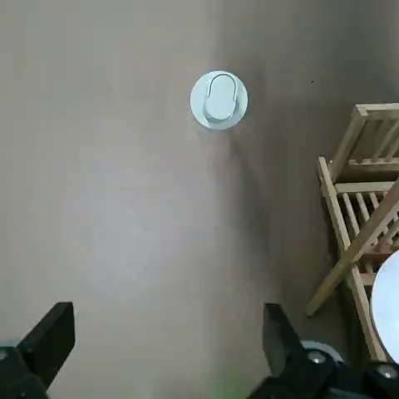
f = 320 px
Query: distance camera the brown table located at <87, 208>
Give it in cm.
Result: 58.0 cm
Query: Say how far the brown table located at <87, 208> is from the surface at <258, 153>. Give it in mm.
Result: 322 mm
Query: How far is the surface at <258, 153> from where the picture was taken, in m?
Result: 0.569 m
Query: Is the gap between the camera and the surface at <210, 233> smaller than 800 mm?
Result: Yes
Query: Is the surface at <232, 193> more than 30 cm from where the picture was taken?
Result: Yes
